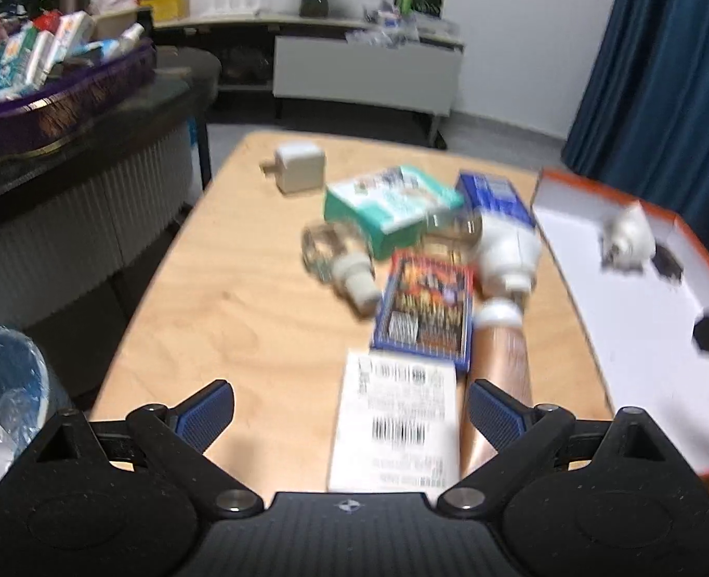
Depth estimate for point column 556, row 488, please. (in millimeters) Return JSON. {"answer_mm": 55}
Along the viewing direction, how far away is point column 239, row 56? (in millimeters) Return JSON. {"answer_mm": 1217}
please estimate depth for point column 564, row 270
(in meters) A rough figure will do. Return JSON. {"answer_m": 0.33}
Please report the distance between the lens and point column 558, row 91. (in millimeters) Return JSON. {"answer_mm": 1562}
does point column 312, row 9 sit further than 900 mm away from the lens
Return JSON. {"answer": true}
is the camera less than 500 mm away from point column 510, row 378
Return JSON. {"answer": true}
